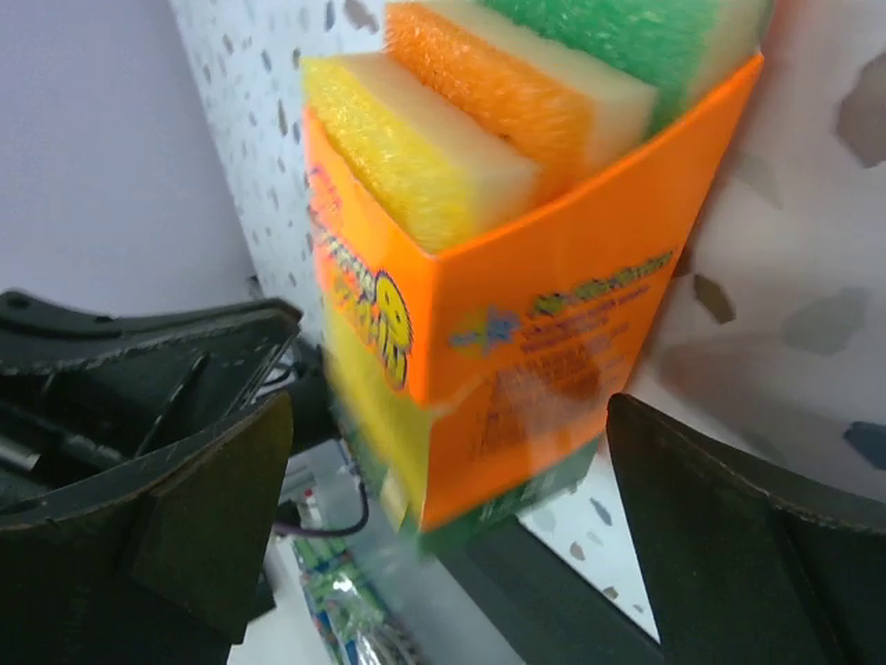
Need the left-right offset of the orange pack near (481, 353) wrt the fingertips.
0.007 m to the right
